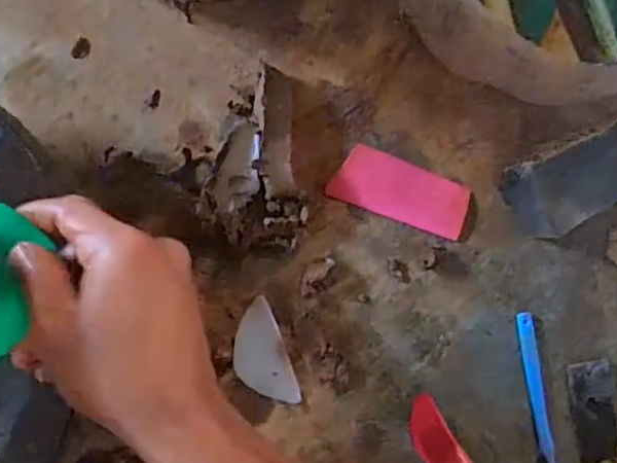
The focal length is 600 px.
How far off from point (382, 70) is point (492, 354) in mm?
240

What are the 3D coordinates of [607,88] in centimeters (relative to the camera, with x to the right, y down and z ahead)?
(22.2, -10.6, 43.3)

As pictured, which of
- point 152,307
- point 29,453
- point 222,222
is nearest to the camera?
point 152,307

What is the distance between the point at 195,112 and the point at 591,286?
0.34m

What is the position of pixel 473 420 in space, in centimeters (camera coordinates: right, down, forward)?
(12.9, 14.8, 46.3)

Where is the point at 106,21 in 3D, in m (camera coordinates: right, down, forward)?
(-0.149, -0.156, 0.456)

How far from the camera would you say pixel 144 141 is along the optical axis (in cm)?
45.5

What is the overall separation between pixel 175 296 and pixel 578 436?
350mm

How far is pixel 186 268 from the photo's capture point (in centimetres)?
31.9

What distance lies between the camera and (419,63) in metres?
0.46

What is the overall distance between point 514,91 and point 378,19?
12.0 cm

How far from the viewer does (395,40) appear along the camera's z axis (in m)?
0.46

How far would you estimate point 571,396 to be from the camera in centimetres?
46.5

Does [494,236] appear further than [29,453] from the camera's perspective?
Yes

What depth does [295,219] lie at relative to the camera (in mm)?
448

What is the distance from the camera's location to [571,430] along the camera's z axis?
464mm

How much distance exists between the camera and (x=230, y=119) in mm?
460

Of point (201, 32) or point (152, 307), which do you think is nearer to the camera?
point (152, 307)

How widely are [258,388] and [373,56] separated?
0.877 feet

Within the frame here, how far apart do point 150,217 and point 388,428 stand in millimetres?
238

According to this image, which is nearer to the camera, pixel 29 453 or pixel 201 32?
pixel 29 453

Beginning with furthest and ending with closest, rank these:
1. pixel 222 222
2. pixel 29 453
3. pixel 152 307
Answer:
pixel 222 222 → pixel 29 453 → pixel 152 307

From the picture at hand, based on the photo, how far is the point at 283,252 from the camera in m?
0.45
